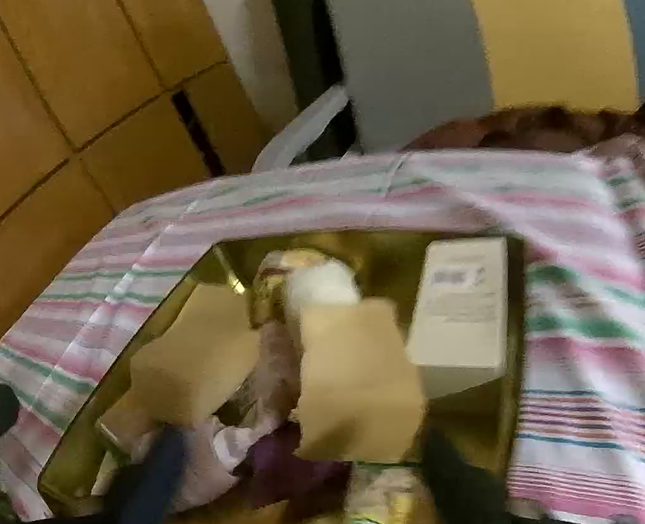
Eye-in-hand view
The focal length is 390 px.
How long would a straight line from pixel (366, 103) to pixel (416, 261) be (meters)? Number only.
0.802
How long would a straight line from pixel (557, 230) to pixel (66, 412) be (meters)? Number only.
0.490
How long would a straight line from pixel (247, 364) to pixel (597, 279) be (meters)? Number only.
0.253
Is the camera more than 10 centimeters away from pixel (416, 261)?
Yes
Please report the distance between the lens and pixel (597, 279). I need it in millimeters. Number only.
232
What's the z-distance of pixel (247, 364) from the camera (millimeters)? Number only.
222
